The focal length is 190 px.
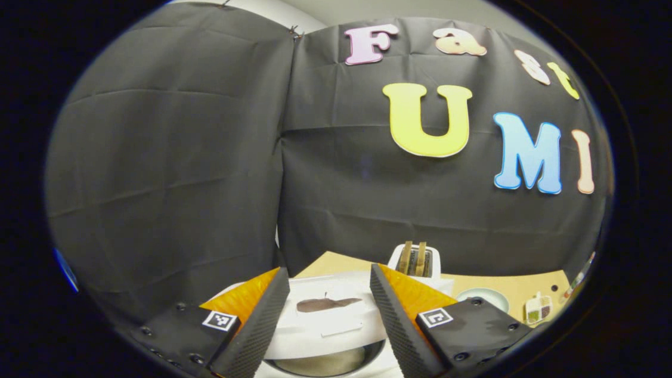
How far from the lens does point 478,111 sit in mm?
496

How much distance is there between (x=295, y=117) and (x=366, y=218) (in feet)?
2.06

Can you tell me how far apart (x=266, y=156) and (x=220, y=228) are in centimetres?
41.8

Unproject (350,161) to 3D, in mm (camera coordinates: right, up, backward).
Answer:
(60, 126, -750)

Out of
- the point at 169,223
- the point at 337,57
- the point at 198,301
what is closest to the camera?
the point at 169,223

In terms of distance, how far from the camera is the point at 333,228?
819mm

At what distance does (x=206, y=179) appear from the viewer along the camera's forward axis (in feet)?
2.00

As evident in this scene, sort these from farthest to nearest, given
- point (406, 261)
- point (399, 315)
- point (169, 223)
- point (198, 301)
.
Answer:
1. point (198, 301)
2. point (169, 223)
3. point (406, 261)
4. point (399, 315)

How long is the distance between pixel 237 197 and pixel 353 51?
949 mm

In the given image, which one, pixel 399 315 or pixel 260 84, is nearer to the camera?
pixel 399 315

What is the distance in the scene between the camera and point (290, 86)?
2.799ft

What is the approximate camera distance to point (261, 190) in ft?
2.69

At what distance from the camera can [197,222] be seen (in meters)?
0.59

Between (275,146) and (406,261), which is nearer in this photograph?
(406,261)

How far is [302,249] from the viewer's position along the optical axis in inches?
35.93

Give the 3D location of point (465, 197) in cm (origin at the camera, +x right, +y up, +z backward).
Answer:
(46.1, -3.2, -56.3)

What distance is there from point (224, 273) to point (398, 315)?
88.7cm

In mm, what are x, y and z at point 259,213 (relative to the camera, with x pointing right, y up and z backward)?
(-353, -130, -818)

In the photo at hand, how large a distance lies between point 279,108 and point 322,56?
0.40 m

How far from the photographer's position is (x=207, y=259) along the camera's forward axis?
619 mm

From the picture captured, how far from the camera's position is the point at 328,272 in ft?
2.16

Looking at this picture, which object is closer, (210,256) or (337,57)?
(210,256)

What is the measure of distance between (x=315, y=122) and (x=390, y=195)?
1.594 feet
